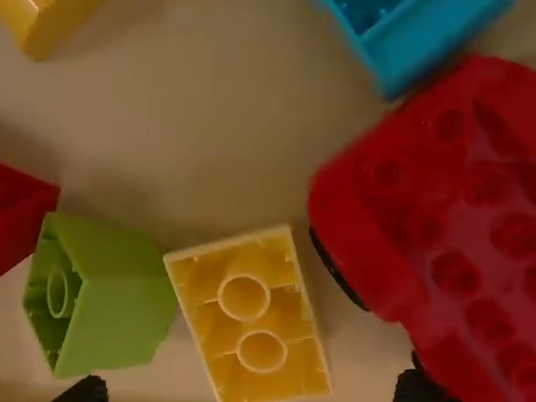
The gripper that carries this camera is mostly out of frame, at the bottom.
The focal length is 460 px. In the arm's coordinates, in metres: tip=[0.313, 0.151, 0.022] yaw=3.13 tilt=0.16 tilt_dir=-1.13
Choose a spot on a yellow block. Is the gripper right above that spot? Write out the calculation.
Yellow block: pixel (238, 287)
Where the gripper would land: (259, 332)
Offset right in the picture ≈ -0.006 m
Offset up in the picture ≈ 0.012 m
Picture right, in the arm's axes = (cos(yaw), sin(yaw)) = (cos(3.13), sin(3.13)) = (-1.000, 0.012)
Picture up, in the arm's axes = (-sin(yaw), cos(yaw)) = (-0.012, -1.000)
Move = offset right · picture right + offset up · picture up = -0.006 · (-1.000, 0.012) + 0.012 · (-0.012, -1.000) = (0.006, -0.012) m
New position = tip + move = (0.313, 0.151) + (0.006, -0.012) = (0.319, 0.139) m
Length of the move = √(0.006² + (-0.012)²) = 0.013 m
Lined up (within 0.02 m)? 0.013 < 0.02, so yes
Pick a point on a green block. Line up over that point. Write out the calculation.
Green block: pixel (98, 302)
Where the gripper would land: (259, 332)
Offset right in the picture ≈ -0.039 m
Offset up in the picture ≈ 0.012 m
Picture right, in the arm's axes = (cos(yaw), sin(yaw)) = (cos(3.13), sin(3.13)) = (-1.000, 0.012)
Picture up, in the arm's axes = (-sin(yaw), cos(yaw)) = (-0.012, -1.000)
Move = offset right · picture right + offset up · picture up = -0.039 · (-1.000, 0.012) + 0.012 · (-0.012, -1.000) = (0.039, -0.012) m
New position = tip + move = (0.313, 0.151) + (0.039, -0.012) = (0.352, 0.139) m
Length of the move = √(0.039² + (-0.012)²) = 0.041 m
Lined up to begin with (within 0.02 m)? 0.041 ≥ 0.02, so no
